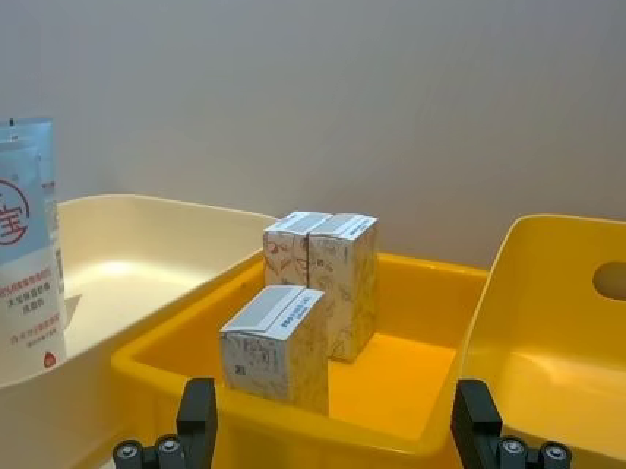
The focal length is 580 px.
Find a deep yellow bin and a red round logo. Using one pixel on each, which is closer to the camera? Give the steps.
Deep yellow bin: at (381, 456), depth ≈ 24.4 cm
Red round logo: at (0, 205), depth ≈ 32.4 cm
Comparison: 24.4 < 32.4
Answer: deep yellow bin
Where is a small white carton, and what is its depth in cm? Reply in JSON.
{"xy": [274, 347], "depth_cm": 26.8}
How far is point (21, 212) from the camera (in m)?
0.337
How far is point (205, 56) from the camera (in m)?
0.524
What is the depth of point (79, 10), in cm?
56.8
